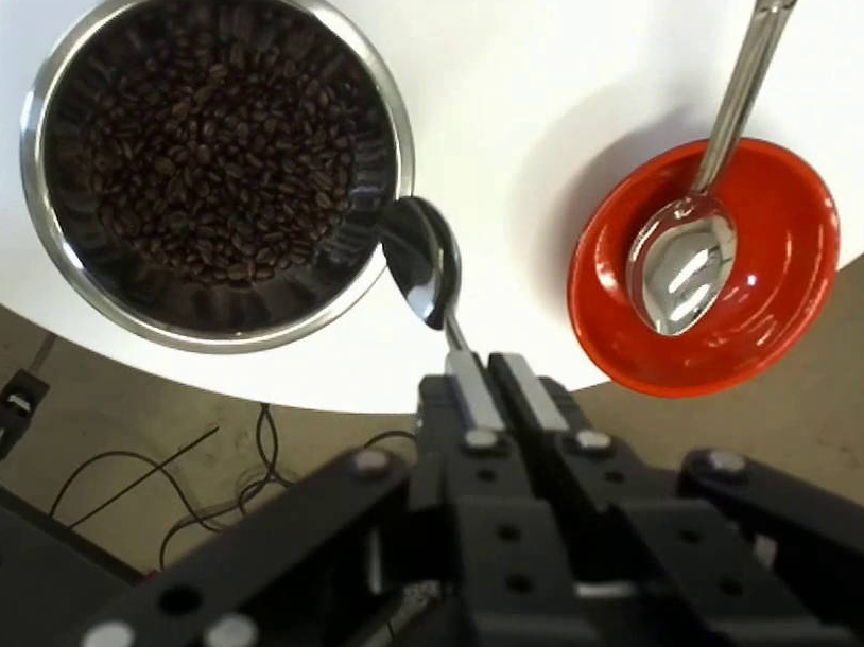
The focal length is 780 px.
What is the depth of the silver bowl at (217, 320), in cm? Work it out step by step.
Actual size ≈ 20.4 cm
Edge pixels: (21, 160), (412, 160)
Size in the image = 412 - 21 = 391 px
Distance = focal length · actual size / size in the image = 780 · 20.4 / 391 = 40.7 cm
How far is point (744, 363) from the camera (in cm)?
51.0
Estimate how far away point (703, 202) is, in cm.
48.1
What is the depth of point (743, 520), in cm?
11.4
